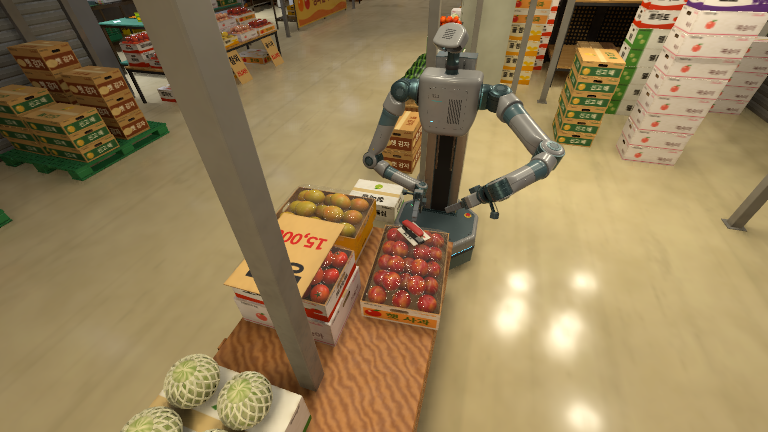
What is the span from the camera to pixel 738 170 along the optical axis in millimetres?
3093

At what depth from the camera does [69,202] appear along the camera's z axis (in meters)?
2.92

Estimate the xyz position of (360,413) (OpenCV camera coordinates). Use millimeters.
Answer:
(-83, 701, 1162)

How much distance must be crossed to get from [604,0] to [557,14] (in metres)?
1.39

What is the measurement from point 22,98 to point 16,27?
996mm

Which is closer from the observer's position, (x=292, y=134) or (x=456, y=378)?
(x=456, y=378)

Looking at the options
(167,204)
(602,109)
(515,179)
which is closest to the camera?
(515,179)

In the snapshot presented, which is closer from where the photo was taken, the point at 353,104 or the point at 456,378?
the point at 456,378

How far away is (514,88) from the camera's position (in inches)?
174.05

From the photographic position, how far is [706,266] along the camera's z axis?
221.5 centimetres

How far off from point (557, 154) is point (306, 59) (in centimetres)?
616.9

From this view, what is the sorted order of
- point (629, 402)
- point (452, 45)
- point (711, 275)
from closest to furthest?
1. point (452, 45)
2. point (629, 402)
3. point (711, 275)

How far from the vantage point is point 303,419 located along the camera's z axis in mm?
1079

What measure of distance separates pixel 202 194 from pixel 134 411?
6.049 feet

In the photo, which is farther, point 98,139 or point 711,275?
point 98,139

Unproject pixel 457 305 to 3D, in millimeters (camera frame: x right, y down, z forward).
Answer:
(454, 553, 2019)

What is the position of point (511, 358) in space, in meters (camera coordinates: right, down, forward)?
(0.686, 0.766, 1.759)

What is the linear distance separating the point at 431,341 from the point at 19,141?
457.5cm

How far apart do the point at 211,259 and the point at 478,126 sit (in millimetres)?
3169

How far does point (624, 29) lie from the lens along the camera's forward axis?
5361mm

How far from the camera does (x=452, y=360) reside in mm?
1757

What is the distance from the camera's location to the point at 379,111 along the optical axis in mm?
4330

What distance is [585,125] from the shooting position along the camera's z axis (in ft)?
11.06
